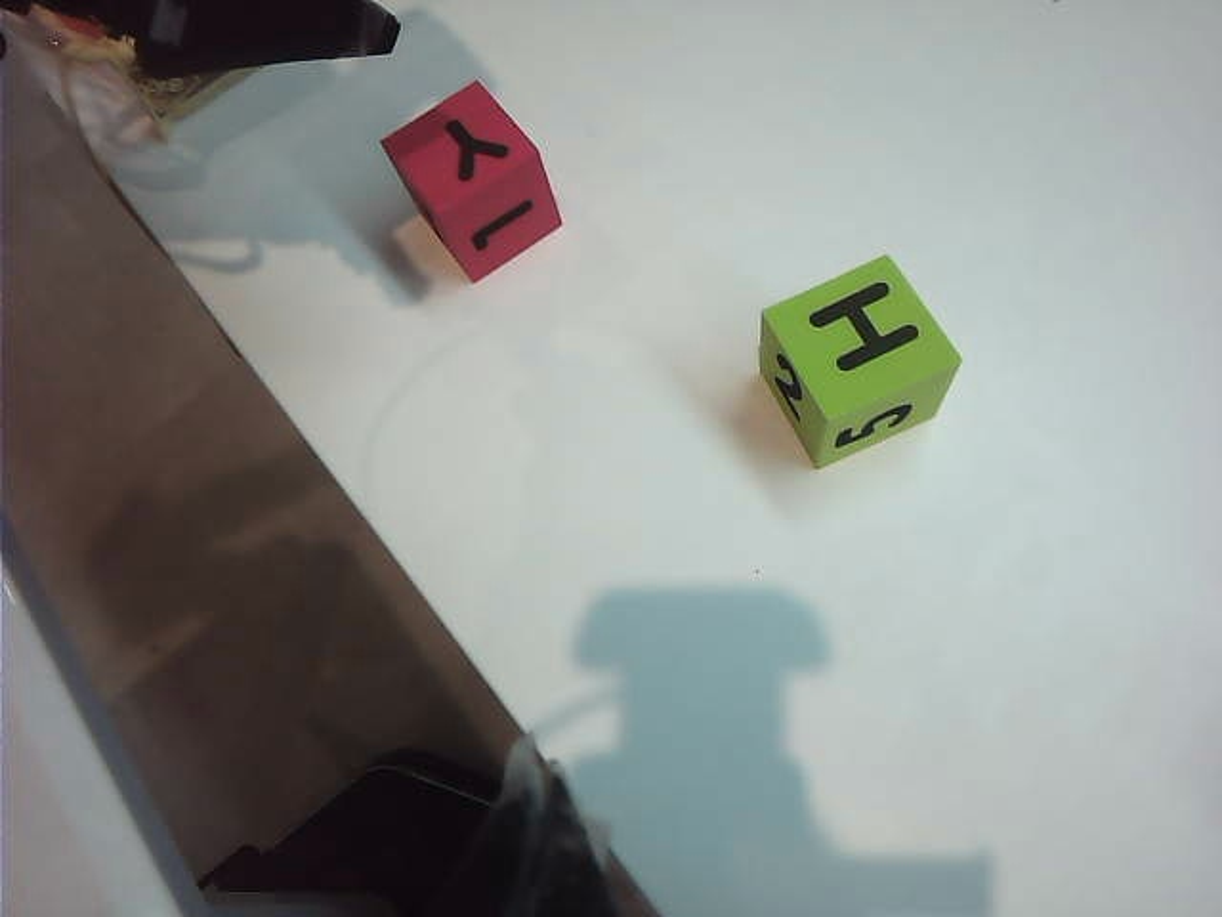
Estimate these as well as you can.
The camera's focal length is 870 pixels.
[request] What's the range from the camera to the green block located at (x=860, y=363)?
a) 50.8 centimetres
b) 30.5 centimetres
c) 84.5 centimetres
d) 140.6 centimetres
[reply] b
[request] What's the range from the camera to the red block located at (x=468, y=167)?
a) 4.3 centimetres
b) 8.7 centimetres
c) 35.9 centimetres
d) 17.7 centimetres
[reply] c
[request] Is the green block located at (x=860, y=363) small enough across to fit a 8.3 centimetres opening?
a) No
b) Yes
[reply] b
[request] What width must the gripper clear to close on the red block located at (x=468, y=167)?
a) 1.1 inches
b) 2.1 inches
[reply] b
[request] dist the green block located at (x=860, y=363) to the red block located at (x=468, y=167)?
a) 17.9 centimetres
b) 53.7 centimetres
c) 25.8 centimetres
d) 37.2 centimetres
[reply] a
